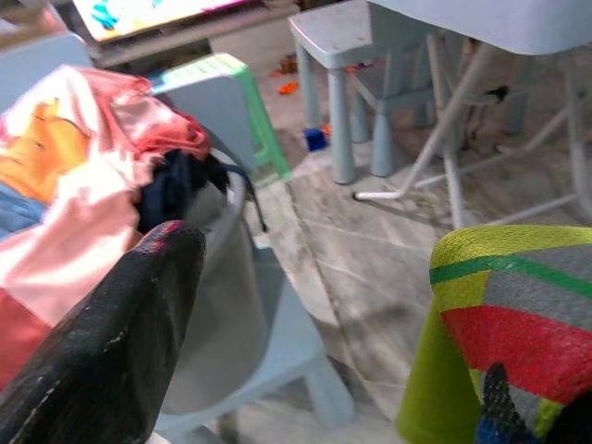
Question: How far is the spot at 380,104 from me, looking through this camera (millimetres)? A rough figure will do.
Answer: Around 1170 mm

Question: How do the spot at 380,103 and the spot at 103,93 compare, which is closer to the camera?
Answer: The spot at 103,93

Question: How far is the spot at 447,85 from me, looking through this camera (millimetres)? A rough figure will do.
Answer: Around 813 mm

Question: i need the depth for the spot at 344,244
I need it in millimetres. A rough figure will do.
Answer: Around 1151 mm

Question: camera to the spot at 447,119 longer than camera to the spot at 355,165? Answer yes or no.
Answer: No

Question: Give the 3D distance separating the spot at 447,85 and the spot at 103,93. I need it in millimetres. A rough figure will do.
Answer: Around 690 mm

